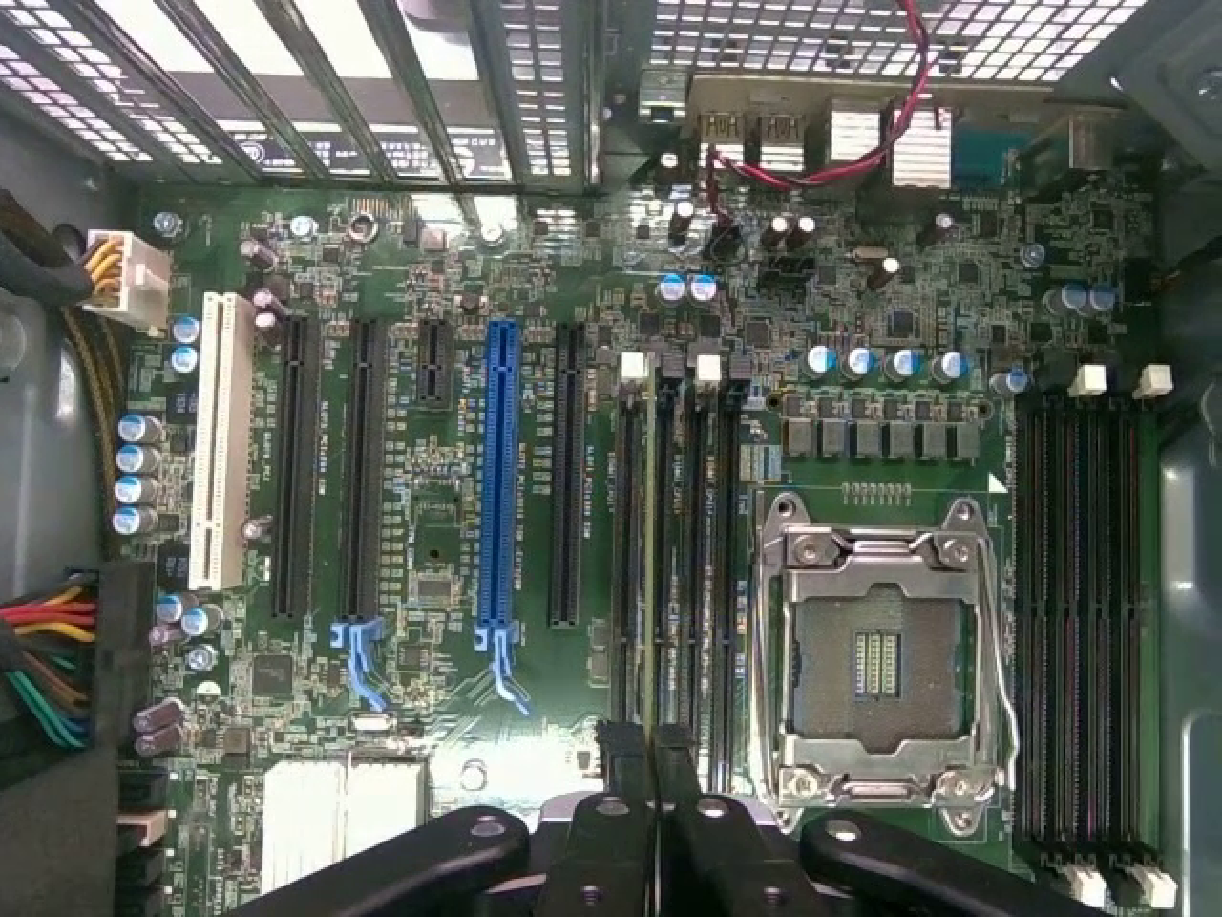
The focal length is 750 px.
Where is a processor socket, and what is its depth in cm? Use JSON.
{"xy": [881, 702], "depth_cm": 22.9}
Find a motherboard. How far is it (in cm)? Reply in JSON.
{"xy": [766, 472], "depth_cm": 23.4}
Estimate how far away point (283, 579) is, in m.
0.23
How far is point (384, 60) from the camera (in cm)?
16.8
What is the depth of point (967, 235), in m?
0.24
